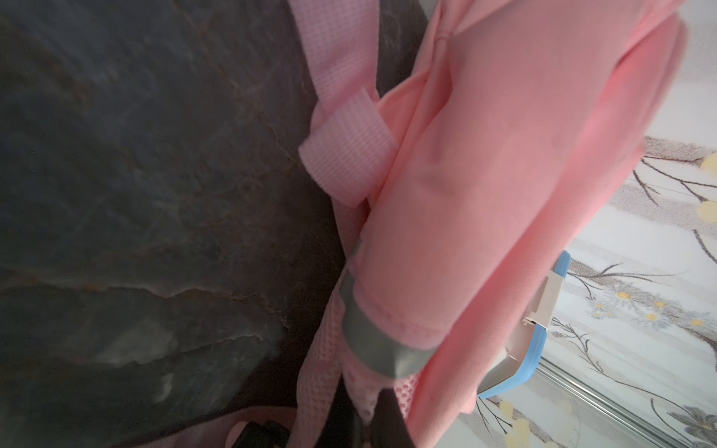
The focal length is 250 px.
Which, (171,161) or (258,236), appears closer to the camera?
(171,161)

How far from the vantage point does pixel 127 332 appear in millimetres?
69

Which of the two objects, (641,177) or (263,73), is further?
(641,177)

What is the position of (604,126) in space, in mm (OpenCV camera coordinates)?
(73, -27, 76)

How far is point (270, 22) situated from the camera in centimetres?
6.7

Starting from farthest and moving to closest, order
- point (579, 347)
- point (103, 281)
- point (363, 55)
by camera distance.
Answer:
point (579, 347), point (363, 55), point (103, 281)

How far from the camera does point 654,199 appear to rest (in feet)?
1.260

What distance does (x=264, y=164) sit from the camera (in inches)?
3.26

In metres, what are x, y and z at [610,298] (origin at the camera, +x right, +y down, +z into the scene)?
(0.528, 0.153, 0.530)

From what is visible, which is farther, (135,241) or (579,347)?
(579,347)

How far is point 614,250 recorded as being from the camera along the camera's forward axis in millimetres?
466

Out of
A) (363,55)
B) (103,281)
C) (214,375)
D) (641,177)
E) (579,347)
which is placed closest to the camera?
(103,281)

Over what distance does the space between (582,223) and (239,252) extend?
120 mm

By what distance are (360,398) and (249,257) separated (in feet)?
0.194

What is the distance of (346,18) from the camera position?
0.242 feet

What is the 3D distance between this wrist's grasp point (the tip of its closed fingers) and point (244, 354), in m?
0.057

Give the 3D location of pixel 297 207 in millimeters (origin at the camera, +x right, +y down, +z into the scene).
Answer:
(-27, -5, 104)

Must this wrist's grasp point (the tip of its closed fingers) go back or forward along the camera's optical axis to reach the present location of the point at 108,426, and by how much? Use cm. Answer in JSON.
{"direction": "back", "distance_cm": 2.0}

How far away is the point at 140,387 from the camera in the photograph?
7.9 cm

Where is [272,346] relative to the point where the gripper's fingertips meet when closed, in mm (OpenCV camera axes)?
(-46, 10, 34)

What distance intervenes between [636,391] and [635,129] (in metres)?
0.938

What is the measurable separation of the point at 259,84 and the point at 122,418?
105 millimetres

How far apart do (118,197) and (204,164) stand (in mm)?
19

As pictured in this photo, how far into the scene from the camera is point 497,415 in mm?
722

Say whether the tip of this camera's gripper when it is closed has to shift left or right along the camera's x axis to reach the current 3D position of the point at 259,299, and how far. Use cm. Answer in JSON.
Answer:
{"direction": "left", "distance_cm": 4.4}

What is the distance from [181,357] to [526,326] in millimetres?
457

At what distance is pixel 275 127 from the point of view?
80mm
